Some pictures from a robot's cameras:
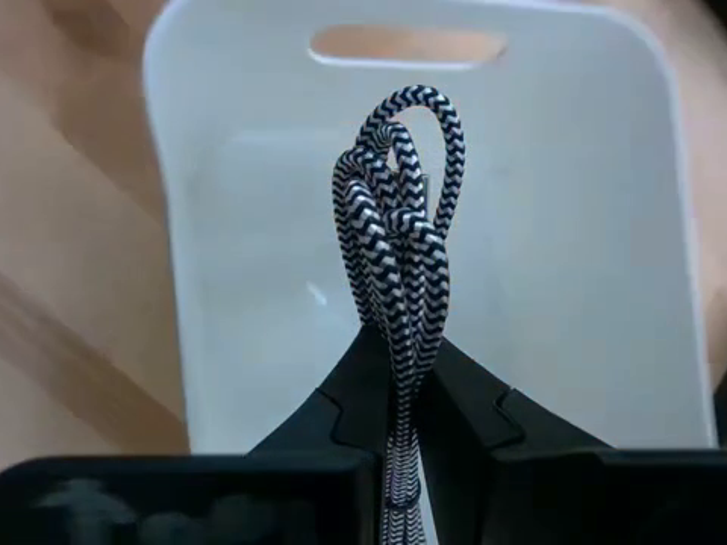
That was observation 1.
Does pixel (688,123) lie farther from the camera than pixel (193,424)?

yes

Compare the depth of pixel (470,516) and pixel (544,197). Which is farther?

pixel (544,197)

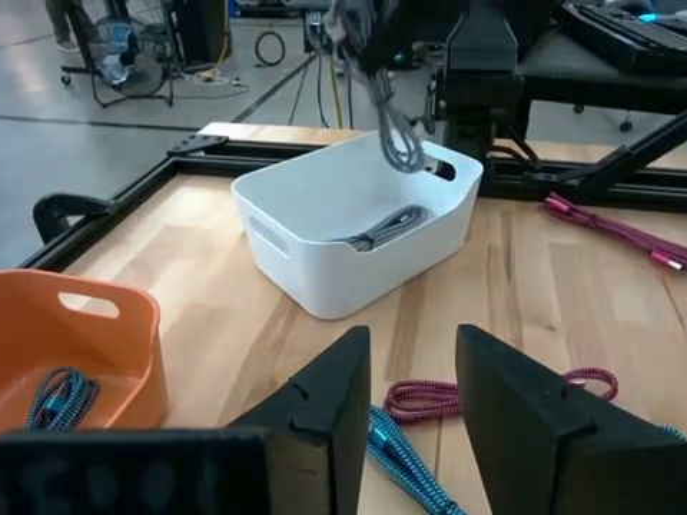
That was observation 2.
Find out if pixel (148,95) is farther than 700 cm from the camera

no

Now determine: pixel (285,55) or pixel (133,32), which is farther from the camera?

pixel (285,55)

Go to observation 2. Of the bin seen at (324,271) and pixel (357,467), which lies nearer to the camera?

pixel (357,467)

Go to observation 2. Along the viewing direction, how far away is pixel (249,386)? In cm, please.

32.4

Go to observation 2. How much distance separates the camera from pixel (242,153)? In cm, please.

62.5

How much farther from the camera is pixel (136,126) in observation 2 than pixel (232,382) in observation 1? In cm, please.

287.8

